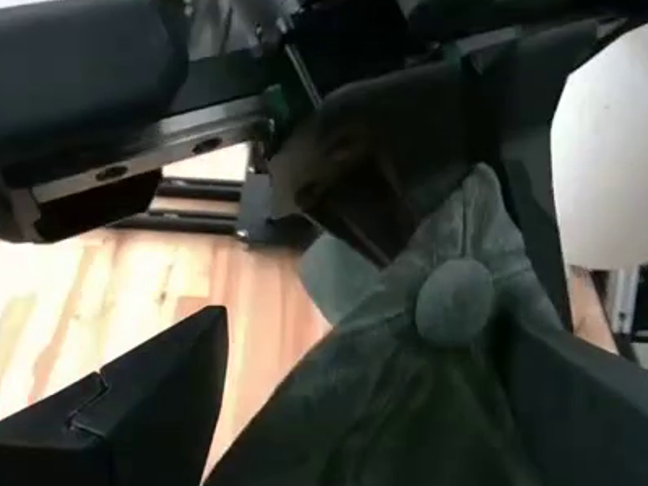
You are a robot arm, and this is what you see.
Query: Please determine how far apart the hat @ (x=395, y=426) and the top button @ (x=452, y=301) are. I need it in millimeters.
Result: 27 millimeters
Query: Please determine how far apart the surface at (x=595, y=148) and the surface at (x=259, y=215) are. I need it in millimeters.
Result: 371 millimeters
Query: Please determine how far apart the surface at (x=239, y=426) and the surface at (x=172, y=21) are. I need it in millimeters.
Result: 456 millimeters
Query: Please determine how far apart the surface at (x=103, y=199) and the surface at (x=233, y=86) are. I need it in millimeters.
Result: 40 millimeters
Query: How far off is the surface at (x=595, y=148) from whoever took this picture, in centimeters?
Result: 35.9 centimeters
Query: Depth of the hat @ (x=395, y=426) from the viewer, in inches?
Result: 4.0 inches
